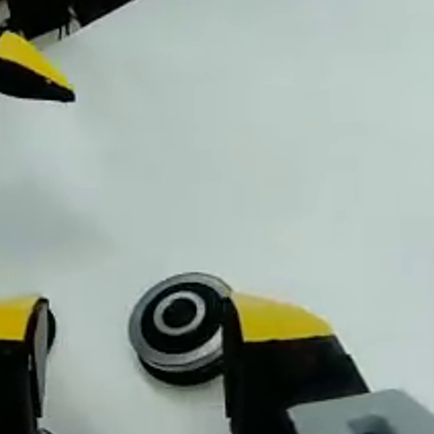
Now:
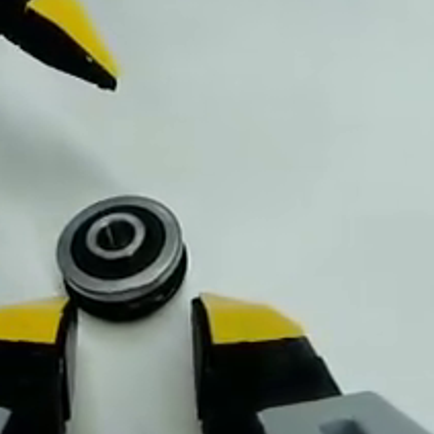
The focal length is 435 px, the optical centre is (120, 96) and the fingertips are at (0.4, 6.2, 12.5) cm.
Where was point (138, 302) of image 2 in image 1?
[206, 368]
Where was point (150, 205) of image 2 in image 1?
[205, 279]
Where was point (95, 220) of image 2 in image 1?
[159, 300]
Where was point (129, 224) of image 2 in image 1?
[190, 300]
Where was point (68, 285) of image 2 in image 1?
[142, 359]
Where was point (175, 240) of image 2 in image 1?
[225, 298]
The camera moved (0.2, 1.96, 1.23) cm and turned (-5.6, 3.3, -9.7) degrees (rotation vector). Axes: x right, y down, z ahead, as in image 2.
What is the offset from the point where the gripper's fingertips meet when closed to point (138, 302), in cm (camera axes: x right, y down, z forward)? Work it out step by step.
In image 1: (206, 368)
Lens distortion: too large to triangulate
Estimated depth ≈ 12.3 cm
Right of the camera ≈ 0.5 cm
Down from the camera ≈ 6.3 cm
From the fingertips = (right, down, depth) - fingertips = (0.5, 6.3, 12.3) - (0.4, 6.2, 12.5) = (0.1, 0.1, -0.2) cm
Would closing now pinch that exact spot? yes
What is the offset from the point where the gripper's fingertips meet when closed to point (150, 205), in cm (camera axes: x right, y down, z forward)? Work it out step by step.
In image 1: (205, 279)
Lens distortion: too large to triangulate
Estimated depth ≈ 14.6 cm
Right of the camera = (x - centre x) · depth / focal length = (150 - 120) · 14.6 / 435 = 1.0 cm
Down from the camera = (y - centre y) · depth / focal length = (205 - 96) · 14.6 / 435 = 3.7 cm
From the fingertips = (right, down, depth) - fingertips = (1.0, 3.7, 14.6) - (0.4, 6.2, 12.5) = (0.6, -2.5, 2.1) cm
Would closing now pinch that exact spot? no
